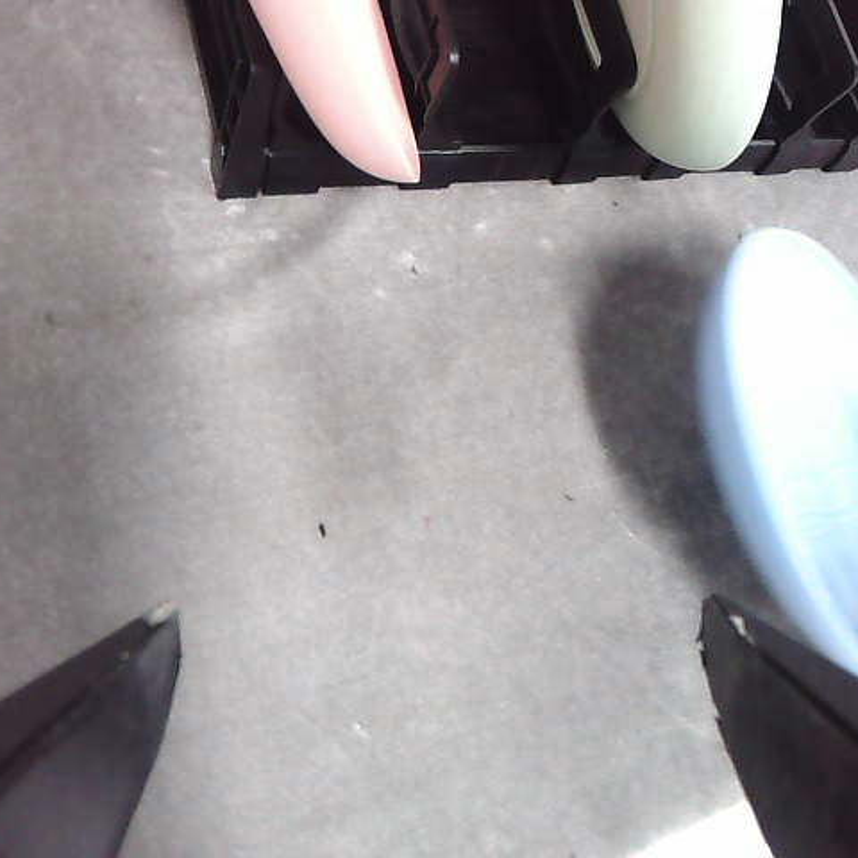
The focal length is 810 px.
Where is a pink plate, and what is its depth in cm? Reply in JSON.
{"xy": [342, 81], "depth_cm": 23.8}
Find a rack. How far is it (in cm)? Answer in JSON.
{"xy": [483, 151], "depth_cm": 36.3}
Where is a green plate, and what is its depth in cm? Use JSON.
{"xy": [698, 81], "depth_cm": 29.3}
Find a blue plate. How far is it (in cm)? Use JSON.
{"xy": [832, 465], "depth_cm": 39.3}
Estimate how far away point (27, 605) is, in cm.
26.8
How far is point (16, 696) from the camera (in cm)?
9.5
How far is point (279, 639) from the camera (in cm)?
29.5
